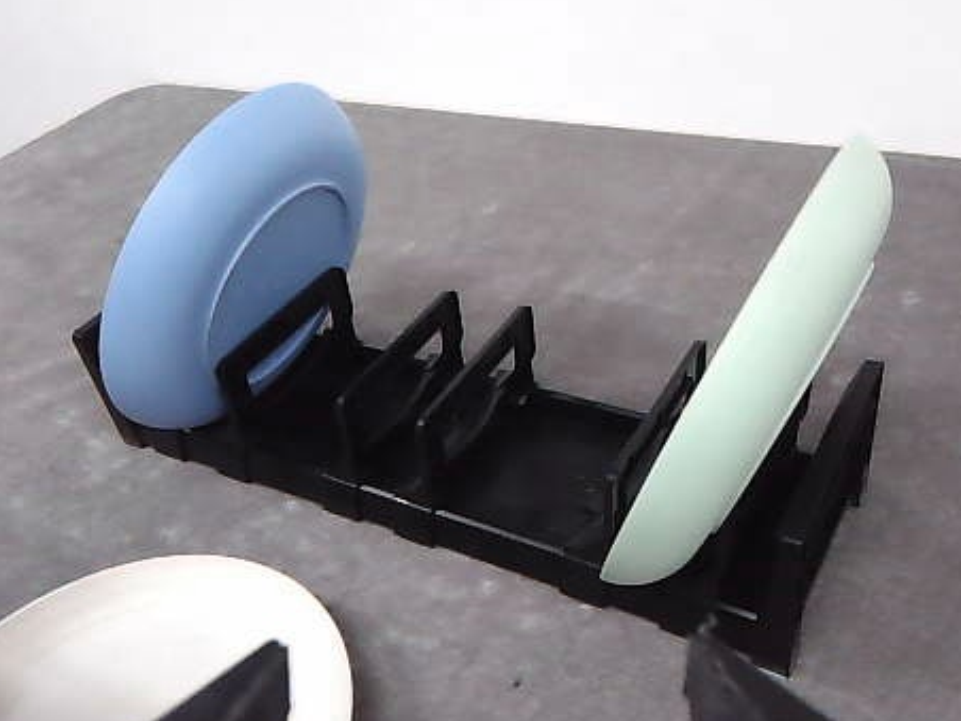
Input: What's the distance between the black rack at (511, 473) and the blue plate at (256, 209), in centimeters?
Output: About 18.0 centimeters apart.
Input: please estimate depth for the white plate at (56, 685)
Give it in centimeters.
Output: Looks like 44.4 centimeters.
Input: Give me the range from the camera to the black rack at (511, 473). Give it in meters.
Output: Its depth is about 0.497 meters.
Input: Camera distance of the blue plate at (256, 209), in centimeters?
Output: Roughly 43.7 centimeters from the viewpoint.
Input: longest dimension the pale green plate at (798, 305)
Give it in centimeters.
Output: Roughly 16.9 centimeters.
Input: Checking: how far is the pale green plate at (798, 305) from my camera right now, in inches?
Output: The pale green plate at (798, 305) sits about 11.7 inches away.
